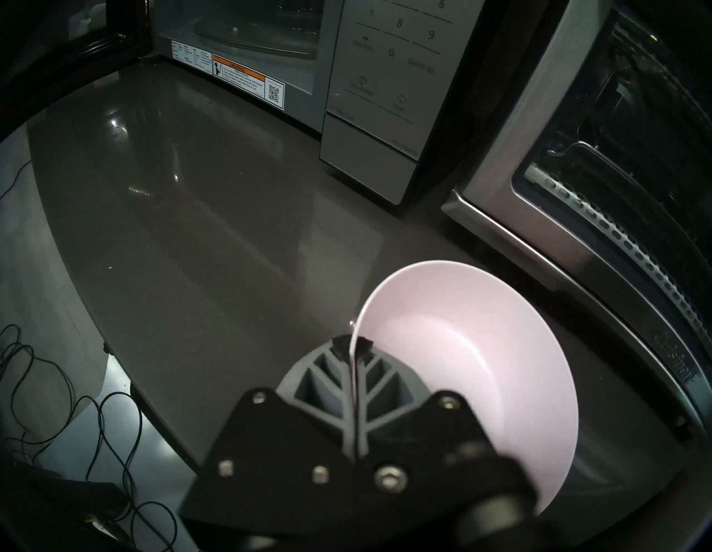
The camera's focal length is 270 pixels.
Estimate how far from the lens pixel [172, 26] is. Use inches.
Roughly 13.1 in
What's the depth of pixel [366, 371] in this frame? Use inches.
Roughly 3.9 in
Of pixel [393, 176] and pixel [442, 110], which has the smaller depth?
Pixel [442, 110]
Could you figure out which of pixel [468, 376] and pixel [282, 391] is farther away?
Pixel [468, 376]
What's the camera depth reading for pixel [133, 498]? Use inches.
Roughly 21.5 in
Calculate the distance from pixel [282, 391] to pixel [366, 371]. Use inches.
Roughly 1.2 in
